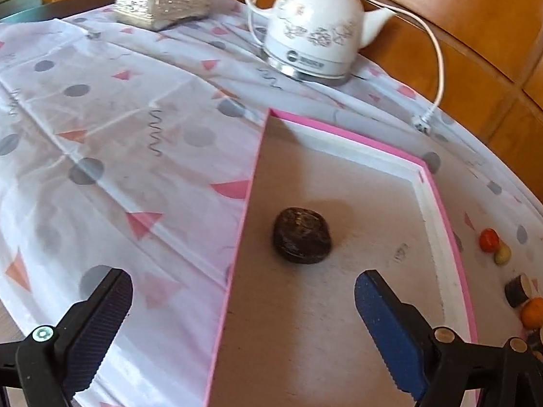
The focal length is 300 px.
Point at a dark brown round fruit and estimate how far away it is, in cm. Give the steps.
Position in the image: (300, 233)
Endpoints: (272, 235), (330, 235)
Apparent size = 330 - 272 = 58 px
Actual size ≈ 3.9 cm
Distance = focal length * actual size / apparent size = 300 * 3.9 / 58 = 20.2 cm
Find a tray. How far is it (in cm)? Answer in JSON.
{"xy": [305, 399], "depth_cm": 13.6}
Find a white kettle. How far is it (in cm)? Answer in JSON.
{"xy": [318, 26], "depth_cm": 35.5}
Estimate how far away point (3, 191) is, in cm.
18.5
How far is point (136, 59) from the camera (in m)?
0.357
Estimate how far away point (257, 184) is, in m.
0.240
